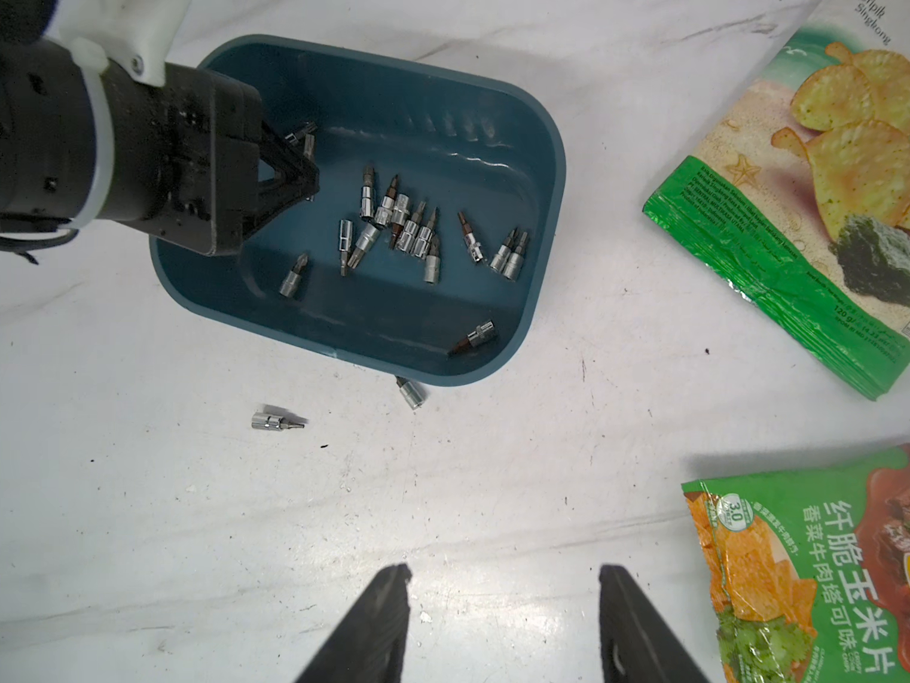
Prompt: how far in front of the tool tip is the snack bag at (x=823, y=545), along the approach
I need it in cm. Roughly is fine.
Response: 11 cm.

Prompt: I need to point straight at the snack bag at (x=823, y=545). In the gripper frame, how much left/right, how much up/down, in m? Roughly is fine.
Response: Right by 0.19 m; down by 0.11 m.

